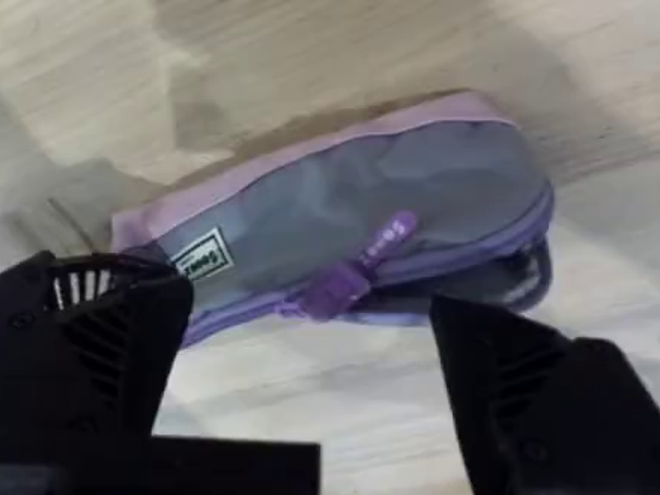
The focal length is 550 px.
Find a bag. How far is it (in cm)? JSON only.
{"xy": [417, 181], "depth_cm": 22.3}
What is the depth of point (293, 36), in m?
0.252
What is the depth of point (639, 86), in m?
0.259
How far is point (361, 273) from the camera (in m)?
0.215
